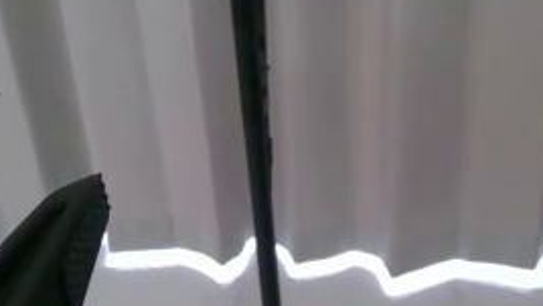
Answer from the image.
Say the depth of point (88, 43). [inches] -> 46.9 in
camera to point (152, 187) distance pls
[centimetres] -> 128.8 cm
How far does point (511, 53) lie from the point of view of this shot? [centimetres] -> 107.9 cm
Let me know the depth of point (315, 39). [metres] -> 1.144 m
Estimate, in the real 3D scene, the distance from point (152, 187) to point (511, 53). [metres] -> 0.695 m
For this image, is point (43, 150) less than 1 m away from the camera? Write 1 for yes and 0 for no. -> 0
